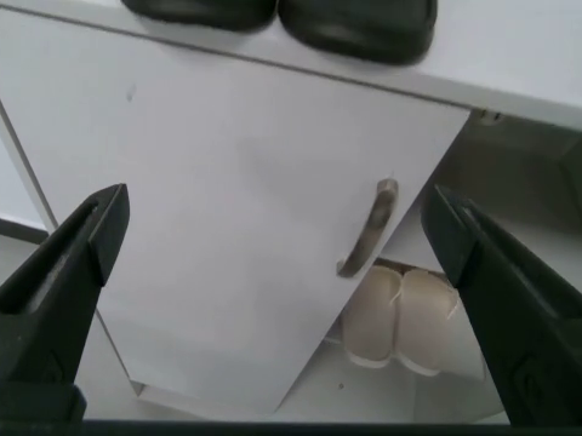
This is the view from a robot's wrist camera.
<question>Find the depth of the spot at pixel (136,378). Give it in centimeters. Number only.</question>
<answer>66.9</answer>
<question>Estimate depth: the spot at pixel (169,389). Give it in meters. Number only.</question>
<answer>0.694</answer>
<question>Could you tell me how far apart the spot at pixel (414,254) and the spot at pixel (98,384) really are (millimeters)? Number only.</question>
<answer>627</answer>
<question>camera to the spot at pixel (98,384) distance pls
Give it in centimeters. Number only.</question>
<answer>69.2</answer>
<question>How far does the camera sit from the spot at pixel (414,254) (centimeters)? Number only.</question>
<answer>36.9</answer>
